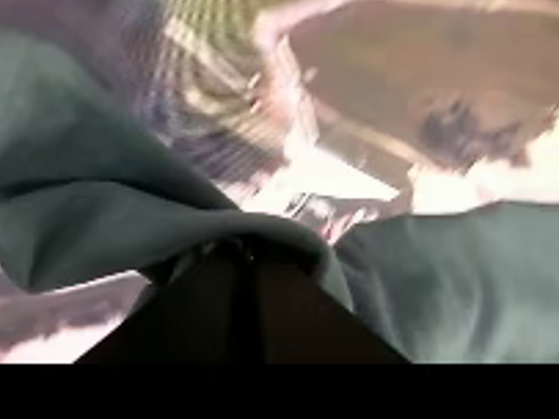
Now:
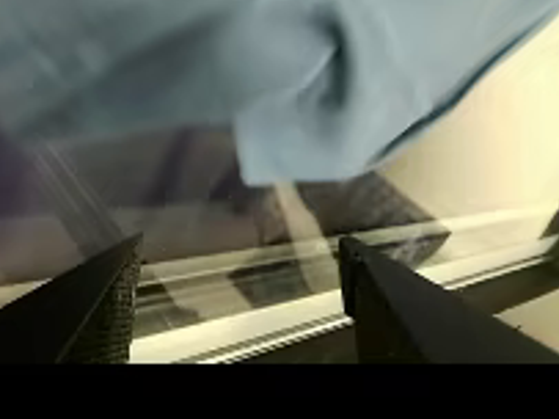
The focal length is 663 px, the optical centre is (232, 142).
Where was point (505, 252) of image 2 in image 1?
out of view
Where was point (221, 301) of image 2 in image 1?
out of view
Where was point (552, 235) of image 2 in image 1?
out of view
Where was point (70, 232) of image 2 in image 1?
out of view
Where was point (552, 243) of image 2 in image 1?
out of view
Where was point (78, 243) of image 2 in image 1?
out of view
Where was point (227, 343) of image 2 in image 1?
out of view
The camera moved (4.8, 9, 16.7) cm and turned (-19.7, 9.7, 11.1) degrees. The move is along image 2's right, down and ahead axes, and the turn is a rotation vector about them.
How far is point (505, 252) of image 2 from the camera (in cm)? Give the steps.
Same point in image 1: out of view, so can't triangulate
Depth by eye ≈ 59.9 cm
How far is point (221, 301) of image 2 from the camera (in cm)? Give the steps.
Same point in image 1: out of view, so can't triangulate
Depth by eye ≈ 36.9 cm
